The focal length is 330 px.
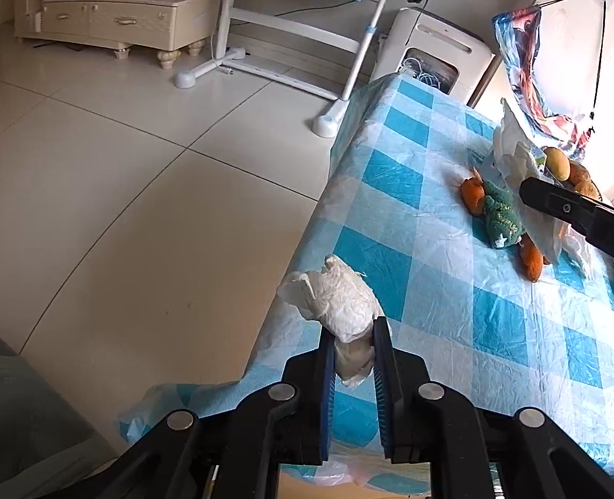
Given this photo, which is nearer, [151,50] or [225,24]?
[225,24]

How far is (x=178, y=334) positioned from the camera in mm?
590

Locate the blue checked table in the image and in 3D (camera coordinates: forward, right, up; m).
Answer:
(465,325), at (0.208, 0.109, -0.054)

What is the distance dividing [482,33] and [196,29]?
1173 mm

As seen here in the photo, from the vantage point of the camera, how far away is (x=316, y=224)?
0.233 m

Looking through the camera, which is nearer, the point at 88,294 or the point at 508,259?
the point at 508,259

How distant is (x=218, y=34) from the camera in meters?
1.143

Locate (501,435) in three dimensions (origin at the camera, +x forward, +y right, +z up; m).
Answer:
(0.060, 0.045, -0.045)

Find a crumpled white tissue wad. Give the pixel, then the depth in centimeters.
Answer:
[338,298], 11.0 centimeters

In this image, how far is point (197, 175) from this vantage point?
851 millimetres

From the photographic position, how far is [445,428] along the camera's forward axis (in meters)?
0.058

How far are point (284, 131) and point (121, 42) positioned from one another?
94.8 cm

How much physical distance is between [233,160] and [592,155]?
1345 mm

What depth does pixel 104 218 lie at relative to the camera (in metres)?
0.700

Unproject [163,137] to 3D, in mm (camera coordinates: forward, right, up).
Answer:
(913, -450, 336)

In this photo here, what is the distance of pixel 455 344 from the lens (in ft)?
0.644

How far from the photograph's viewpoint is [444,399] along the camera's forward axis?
0.067 meters

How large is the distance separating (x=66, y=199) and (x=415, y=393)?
93.7 cm

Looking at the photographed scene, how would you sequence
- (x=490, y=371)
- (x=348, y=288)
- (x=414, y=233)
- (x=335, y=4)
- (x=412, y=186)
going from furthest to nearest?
(x=335, y=4) > (x=412, y=186) > (x=414, y=233) > (x=490, y=371) > (x=348, y=288)
